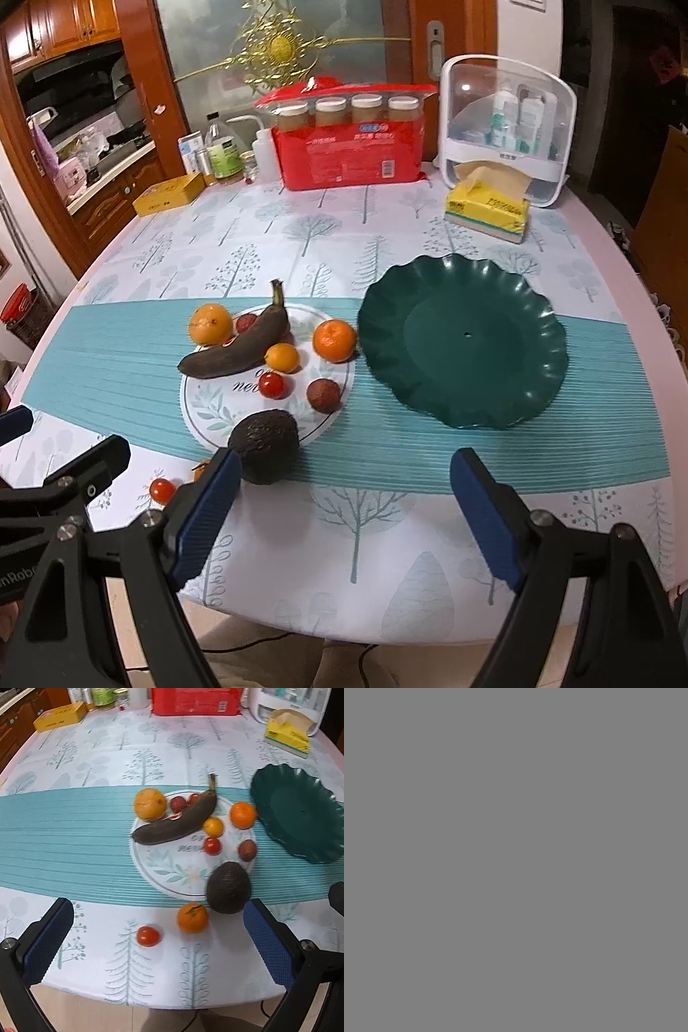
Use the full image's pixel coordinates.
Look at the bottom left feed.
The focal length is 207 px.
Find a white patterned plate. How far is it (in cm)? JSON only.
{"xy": [174, 870], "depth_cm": 29.2}
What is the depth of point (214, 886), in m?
0.231
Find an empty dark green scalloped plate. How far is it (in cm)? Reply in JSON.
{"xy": [300, 813], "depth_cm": 32.6}
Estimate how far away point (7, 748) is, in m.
1.126
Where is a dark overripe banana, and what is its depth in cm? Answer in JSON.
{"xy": [177, 825], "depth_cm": 29.5}
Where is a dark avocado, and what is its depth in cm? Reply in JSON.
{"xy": [229, 887], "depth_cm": 22.1}
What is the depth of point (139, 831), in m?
0.295
